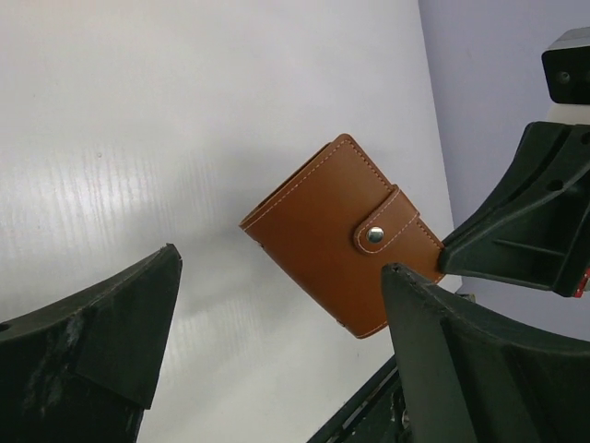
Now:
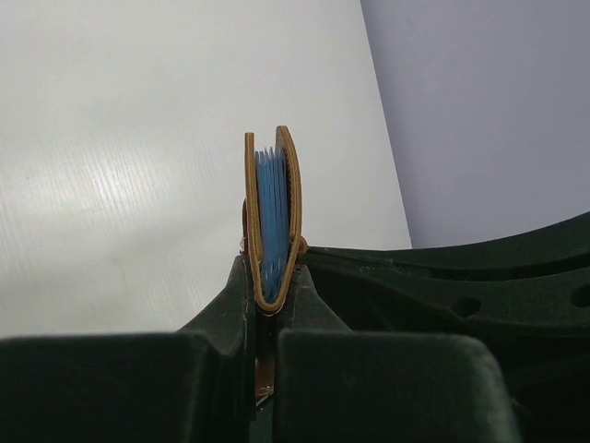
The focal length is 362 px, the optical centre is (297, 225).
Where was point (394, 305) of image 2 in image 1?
moved
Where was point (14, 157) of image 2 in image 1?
[202, 130]
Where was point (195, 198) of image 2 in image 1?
hidden
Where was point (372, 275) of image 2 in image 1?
moved
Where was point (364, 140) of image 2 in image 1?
[430, 160]
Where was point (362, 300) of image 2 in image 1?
moved
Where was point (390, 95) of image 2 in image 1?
[444, 121]
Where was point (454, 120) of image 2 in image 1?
[510, 147]
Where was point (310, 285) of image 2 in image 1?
on the gripper
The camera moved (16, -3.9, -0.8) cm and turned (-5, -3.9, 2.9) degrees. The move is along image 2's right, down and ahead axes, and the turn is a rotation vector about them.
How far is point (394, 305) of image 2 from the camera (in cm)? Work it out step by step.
Same point in image 1: it moved, so can't triangulate
Depth by eye ~ 13.7 cm
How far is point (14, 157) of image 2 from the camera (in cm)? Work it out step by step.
Same point in image 1: (202, 130)
Lens distortion: small
Corrected for the turn = (202, 130) rotated by (5, 3.9, -2.9) degrees = (220, 102)
Shift in x = 220 - 14 = 206 px
Pixels from centre = 220 - 297 = -77 px
Depth = (focal length * move right - pixels from centre * move ahead) / shift = (362 * 16 - (-77) * (-0.8)) / 206 = (5792 - 61.6) / 206 = 5730.4 / 206 = 27.8 cm
